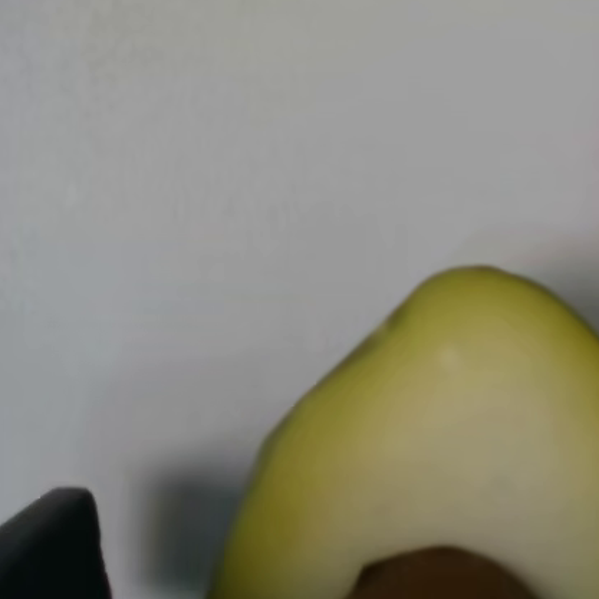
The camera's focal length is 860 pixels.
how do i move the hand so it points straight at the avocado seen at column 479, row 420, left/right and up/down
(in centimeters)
right by 0.3 cm; up by 2.6 cm
